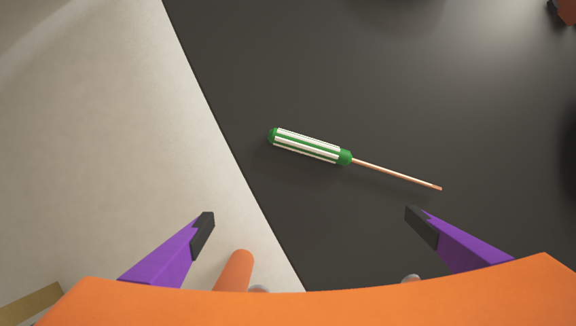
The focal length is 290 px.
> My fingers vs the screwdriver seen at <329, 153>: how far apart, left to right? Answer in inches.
Right by 0.7 inches.
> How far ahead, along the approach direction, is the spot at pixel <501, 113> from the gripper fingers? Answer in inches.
Approximately 3.6 inches.
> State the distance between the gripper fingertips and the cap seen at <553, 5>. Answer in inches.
Approximately 16.0 inches.
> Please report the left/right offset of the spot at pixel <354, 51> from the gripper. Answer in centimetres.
Right by 4.0 centimetres.
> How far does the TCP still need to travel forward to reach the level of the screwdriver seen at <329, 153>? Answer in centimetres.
Approximately 6.5 centimetres.
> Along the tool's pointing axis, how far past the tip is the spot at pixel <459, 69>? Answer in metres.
Approximately 0.099 metres.
